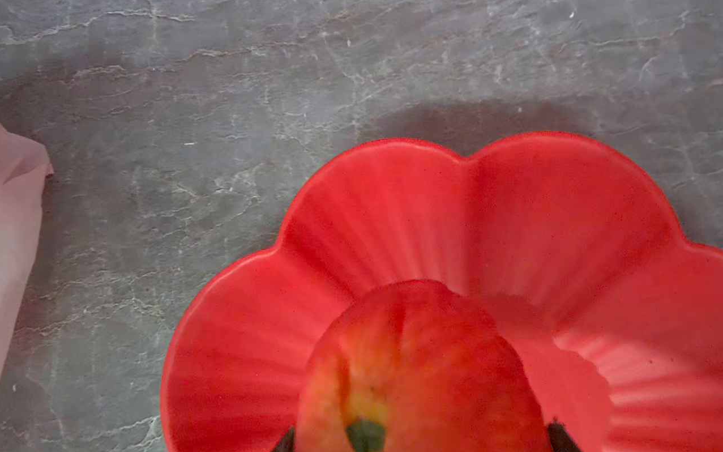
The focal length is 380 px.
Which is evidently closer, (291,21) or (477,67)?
(477,67)

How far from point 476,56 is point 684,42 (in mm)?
113

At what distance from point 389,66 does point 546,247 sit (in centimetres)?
13.5

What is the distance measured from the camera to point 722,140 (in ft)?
0.561

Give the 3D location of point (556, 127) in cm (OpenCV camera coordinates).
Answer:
(10.7, -5.0, 19.5)

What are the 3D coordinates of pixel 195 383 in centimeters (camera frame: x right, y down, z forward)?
(-6.6, 6.1, 16.8)

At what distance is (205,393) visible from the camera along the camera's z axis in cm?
16.9

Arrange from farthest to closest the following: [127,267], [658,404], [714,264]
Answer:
[127,267]
[658,404]
[714,264]

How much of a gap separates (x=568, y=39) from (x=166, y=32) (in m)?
0.255

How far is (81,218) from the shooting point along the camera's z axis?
0.260 meters

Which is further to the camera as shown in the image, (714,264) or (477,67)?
(477,67)

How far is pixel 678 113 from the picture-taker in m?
0.180

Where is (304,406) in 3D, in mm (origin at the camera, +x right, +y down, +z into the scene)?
(-11, 36, 83)

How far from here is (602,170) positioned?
14.0cm

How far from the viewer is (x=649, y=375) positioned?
0.486 ft

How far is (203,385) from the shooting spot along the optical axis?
0.557 feet

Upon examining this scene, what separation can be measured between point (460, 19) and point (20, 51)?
30.2 centimetres

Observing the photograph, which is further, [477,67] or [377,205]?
[477,67]

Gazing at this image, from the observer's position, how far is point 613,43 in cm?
19.7

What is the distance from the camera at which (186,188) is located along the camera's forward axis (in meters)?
0.246

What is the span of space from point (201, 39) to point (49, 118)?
0.365 feet

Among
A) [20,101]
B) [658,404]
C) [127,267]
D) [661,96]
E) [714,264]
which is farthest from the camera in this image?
[20,101]

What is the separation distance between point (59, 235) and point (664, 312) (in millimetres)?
328
